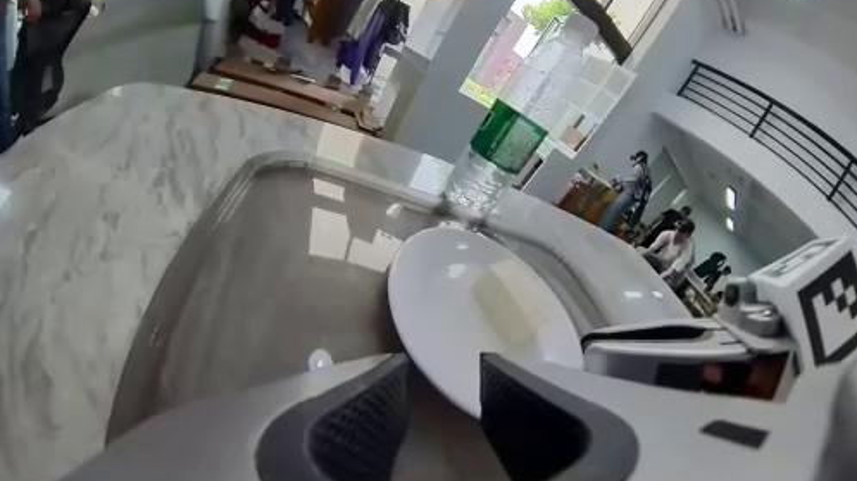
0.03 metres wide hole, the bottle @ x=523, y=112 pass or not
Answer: no
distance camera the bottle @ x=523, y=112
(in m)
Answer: 0.223 metres
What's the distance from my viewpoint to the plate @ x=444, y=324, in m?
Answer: 0.152 metres
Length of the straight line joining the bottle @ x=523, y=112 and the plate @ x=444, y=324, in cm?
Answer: 19.3 centimetres
